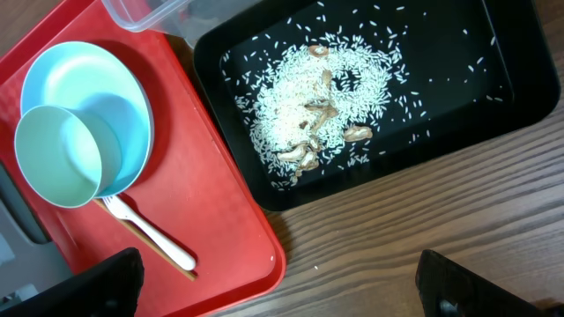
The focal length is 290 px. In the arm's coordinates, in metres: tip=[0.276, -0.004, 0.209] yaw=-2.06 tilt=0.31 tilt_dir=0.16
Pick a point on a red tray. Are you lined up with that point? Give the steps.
Red tray: at (189, 194)
Spot straight below the gripper: (319, 155)
Gap right in the image ≈ -0.157 m
Gap up in the image ≈ -0.055 m
Image right, in the arm's axes = (cos(yaw), sin(yaw)) = (cos(-2.06), sin(-2.06)) = (-0.470, -0.883)
Image up, in the arm's axes = (-sin(yaw), cos(yaw)) = (0.883, -0.470)
Move = gap right · image right + gap up · image up = -0.157 · (-0.470, -0.883) + (-0.055) · (0.883, -0.470) = (0.025, 0.164) m
New position = tip + move = (0.276, -0.004) + (0.025, 0.164) = (0.301, 0.160) m
Length of the move = √(0.025² + 0.164²) = 0.166 m
Lined up (within 0.02 m)? 0.166 ≥ 0.02, so no
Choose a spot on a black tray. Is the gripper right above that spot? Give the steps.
Black tray: at (469, 120)
Spot straight below the gripper: (319, 155)
Gap right in the image ≈ 0.140 m
Gap up in the image ≈ 0.039 m
Image right, in the arm's axes = (cos(yaw), sin(yaw)) = (cos(-2.06), sin(-2.06)) = (-0.470, -0.883)
Image up, in the arm's axes = (-sin(yaw), cos(yaw)) = (0.883, -0.470)
Move = gap right · image right + gap up · image up = 0.140 · (-0.470, -0.883) + 0.039 · (0.883, -0.470) = (-0.031, -0.142) m
New position = tip + move = (0.276, -0.004) + (-0.031, -0.142) = (0.245, -0.146) m
Length of the move = √((-0.031)² + (-0.142)²) = 0.145 m
Lined up (within 0.02 m)? 0.145 ≥ 0.02, so no
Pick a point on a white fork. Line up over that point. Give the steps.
White fork: at (118, 207)
Spot straight below the gripper: (319, 155)
Gap right in the image ≈ -0.253 m
Gap up in the image ≈ -0.077 m
Image right, in the arm's axes = (cos(yaw), sin(yaw)) = (cos(-2.06), sin(-2.06)) = (-0.470, -0.883)
Image up, in the arm's axes = (-sin(yaw), cos(yaw)) = (0.883, -0.470)
Move = gap right · image right + gap up · image up = -0.253 · (-0.470, -0.883) + (-0.077) · (0.883, -0.470) = (0.051, 0.260) m
New position = tip + move = (0.276, -0.004) + (0.051, 0.260) = (0.327, 0.256) m
Length of the move = √(0.051² + 0.260²) = 0.265 m
Lined up before the move (within 0.02 m)? 0.265 ≥ 0.02, so no
